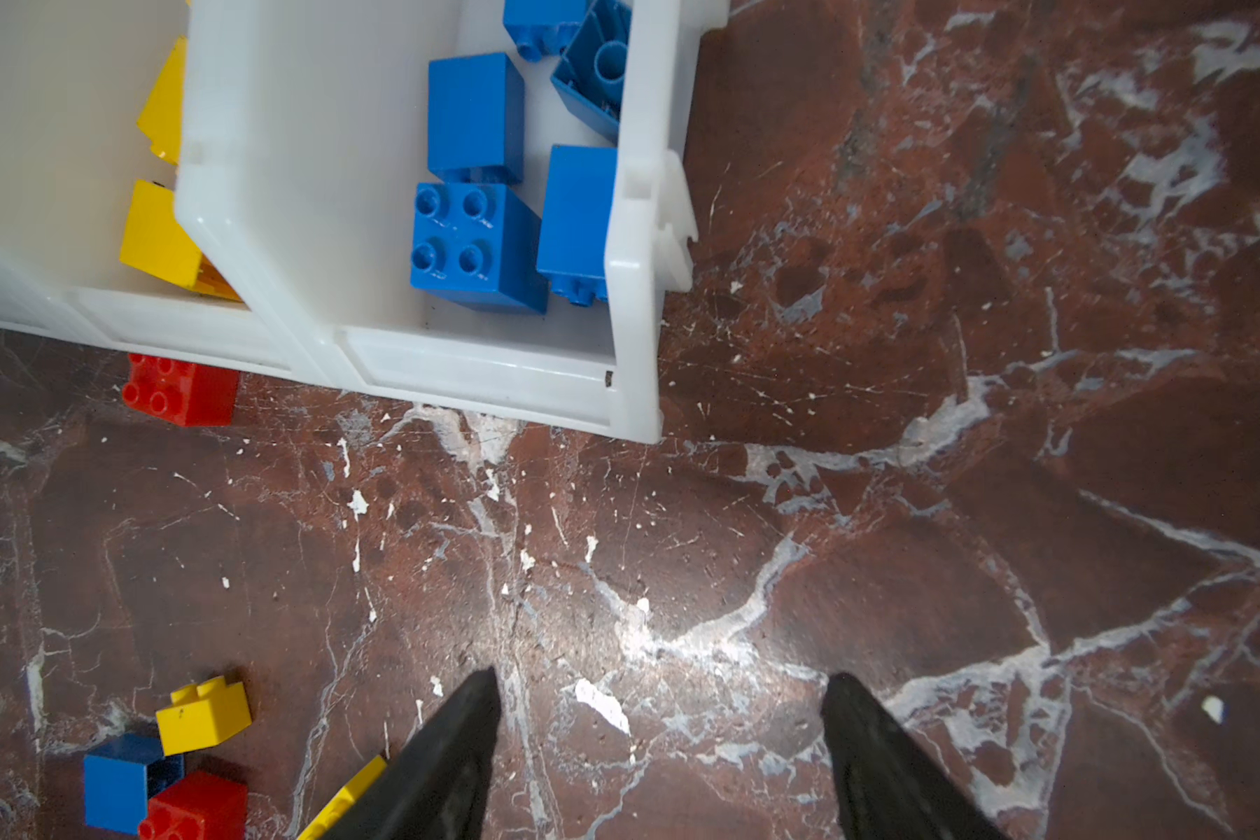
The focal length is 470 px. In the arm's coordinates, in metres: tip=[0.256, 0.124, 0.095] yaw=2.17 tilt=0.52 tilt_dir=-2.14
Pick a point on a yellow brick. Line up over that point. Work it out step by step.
Yellow brick: pixel (207, 715)
Where the gripper would land: (700, 564)
Offset right in the picture ≈ -0.216 m
Offset up in the picture ≈ -0.070 m
Picture right, in the arm's axes = (cos(yaw), sin(yaw)) = (cos(2.17), sin(2.17)) = (-0.564, 0.826)
Picture up, in the arm's axes = (-sin(yaw), cos(yaw)) = (-0.826, -0.564)
Move = offset right × picture right + offset up × picture up = -0.216 × (-0.564, 0.826) + (-0.070) × (-0.826, -0.564) = (0.180, -0.139) m
Target = tip + move = (0.256, 0.124) + (0.180, -0.139) = (0.436, -0.015) m
Distance to move = √(0.180² + (-0.139)²) = 0.227 m
Already lined up (within 0.02 m)? 0.227 ≥ 0.02, so no
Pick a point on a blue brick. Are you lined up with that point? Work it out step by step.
Blue brick: pixel (473, 85)
Where the gripper would land: (700, 564)
Offset right in the picture ≈ -0.079 m
Offset up in the picture ≈ 0.166 m
Picture right, in the arm's axes = (cos(yaw), sin(yaw)) = (cos(2.17), sin(2.17)) = (-0.564, 0.826)
Picture up, in the arm's axes = (-sin(yaw), cos(yaw)) = (-0.826, -0.564)
Move = offset right × picture right + offset up × picture up = -0.079 × (-0.564, 0.826) + 0.166 × (-0.826, -0.564) = (-0.093, -0.159) m
Target = tip + move = (0.256, 0.124) + (-0.093, -0.159) = (0.163, -0.035) m
Distance to move = √((-0.093)² + (-0.159)²) = 0.184 m
Lined up (within 0.02 m)? 0.184 ≥ 0.02, so no
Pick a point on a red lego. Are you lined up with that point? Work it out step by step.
Red lego: pixel (184, 392)
Where the gripper would land: (700, 564)
Offset right in the picture ≈ -0.221 m
Offset up in the picture ≈ 0.063 m
Picture right, in the arm's axes = (cos(yaw), sin(yaw)) = (cos(2.17), sin(2.17)) = (-0.564, 0.826)
Picture up, in the arm's axes = (-sin(yaw), cos(yaw)) = (-0.826, -0.564)
Move = offset right × picture right + offset up × picture up = -0.221 × (-0.564, 0.826) + 0.063 × (-0.826, -0.564) = (0.073, -0.218) m
Target = tip + move = (0.256, 0.124) + (0.073, -0.218) = (0.329, -0.094) m
Distance to move = √(0.073² + (-0.218)²) = 0.230 m
Lined up (within 0.02 m)? 0.230 ≥ 0.02, so no
